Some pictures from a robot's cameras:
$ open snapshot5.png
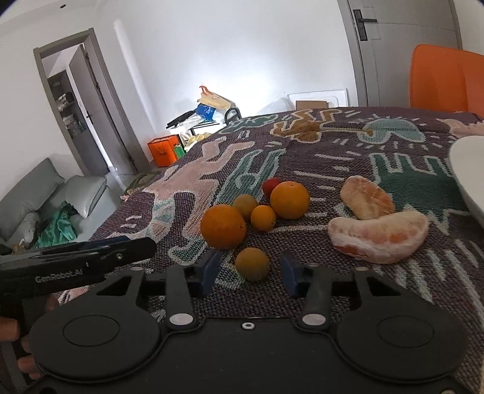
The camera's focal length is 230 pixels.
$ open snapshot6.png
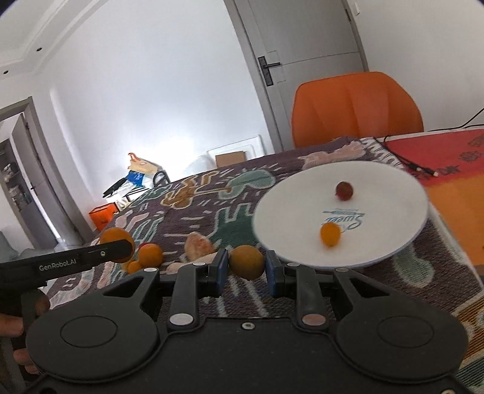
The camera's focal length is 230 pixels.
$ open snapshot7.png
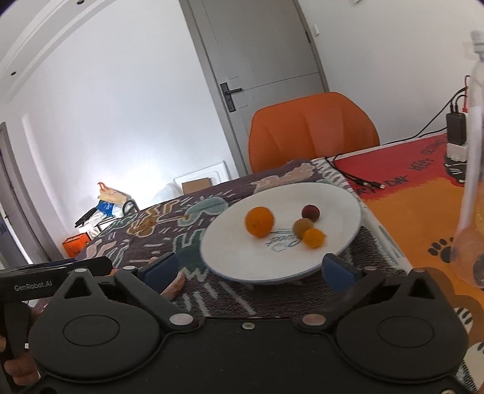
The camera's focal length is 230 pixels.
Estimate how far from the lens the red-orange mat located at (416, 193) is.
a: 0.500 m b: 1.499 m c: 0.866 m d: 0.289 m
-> d
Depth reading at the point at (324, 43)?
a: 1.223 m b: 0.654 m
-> a
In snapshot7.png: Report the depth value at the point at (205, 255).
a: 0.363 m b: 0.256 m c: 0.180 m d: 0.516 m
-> b
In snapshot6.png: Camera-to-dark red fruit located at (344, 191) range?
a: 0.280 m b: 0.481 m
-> a
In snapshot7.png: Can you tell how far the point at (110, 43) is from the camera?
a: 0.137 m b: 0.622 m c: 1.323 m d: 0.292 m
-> c
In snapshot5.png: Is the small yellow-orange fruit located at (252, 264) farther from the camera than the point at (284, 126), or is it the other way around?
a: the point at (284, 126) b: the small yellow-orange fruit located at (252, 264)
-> a
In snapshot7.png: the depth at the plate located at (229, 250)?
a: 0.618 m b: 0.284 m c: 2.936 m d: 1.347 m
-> b
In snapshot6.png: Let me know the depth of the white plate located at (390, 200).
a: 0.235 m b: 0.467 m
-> a
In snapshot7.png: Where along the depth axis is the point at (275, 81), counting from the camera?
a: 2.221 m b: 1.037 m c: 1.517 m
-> c
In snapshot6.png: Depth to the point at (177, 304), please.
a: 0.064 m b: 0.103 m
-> a
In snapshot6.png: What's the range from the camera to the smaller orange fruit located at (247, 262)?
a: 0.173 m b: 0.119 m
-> b
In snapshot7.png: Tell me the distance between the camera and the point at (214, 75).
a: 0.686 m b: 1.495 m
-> b
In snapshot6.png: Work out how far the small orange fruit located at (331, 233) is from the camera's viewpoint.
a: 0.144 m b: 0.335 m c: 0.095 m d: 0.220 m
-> d
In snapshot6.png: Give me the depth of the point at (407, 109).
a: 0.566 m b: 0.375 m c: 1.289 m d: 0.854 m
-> a
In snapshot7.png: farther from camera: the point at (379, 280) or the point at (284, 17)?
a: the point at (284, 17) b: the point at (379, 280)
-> a
